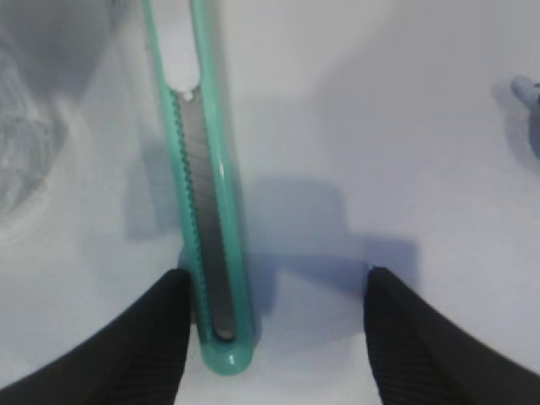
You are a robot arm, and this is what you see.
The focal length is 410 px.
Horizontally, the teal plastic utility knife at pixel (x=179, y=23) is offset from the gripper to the left.
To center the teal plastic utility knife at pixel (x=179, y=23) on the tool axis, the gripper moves 0.026 meters left and 0.074 meters up.
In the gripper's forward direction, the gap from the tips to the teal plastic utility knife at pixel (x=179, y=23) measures 0.014 meters.
